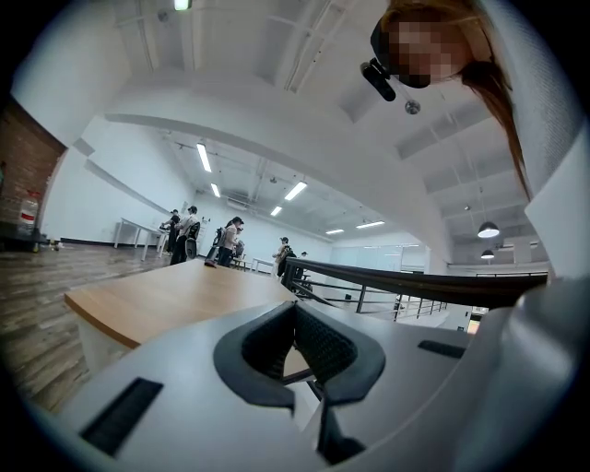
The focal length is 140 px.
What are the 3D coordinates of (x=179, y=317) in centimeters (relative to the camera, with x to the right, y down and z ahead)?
(-30.0, 21.6, 27.0)

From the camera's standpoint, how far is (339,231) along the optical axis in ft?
20.256

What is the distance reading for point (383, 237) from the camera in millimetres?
5342

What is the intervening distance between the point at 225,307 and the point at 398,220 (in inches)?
126.75

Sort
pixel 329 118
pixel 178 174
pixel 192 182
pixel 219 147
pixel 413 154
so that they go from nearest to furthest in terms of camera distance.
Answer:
pixel 329 118, pixel 413 154, pixel 219 147, pixel 178 174, pixel 192 182

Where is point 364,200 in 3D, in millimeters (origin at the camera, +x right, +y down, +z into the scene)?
(1182, -583, 2173)

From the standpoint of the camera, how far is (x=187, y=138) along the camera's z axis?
102.31 inches

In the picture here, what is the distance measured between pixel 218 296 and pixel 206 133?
1928 millimetres

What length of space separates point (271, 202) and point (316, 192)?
7.564 feet

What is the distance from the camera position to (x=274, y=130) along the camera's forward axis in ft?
5.122

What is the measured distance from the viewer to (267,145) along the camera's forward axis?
153.0 centimetres

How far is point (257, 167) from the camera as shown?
3984 millimetres

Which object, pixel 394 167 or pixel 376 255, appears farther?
pixel 376 255

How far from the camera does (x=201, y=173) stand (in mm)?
4399

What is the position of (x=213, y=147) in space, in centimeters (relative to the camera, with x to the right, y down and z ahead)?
(-222.6, -242.1, 313.9)

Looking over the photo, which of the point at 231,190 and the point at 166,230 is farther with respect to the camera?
the point at 231,190

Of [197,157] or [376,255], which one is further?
[376,255]

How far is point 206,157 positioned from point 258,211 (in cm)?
339.3

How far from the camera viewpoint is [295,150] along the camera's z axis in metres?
1.656

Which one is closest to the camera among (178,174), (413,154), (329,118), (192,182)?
(329,118)

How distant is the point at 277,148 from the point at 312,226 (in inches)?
203.32

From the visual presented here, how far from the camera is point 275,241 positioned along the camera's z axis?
632.5cm

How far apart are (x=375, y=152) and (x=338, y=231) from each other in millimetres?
4197
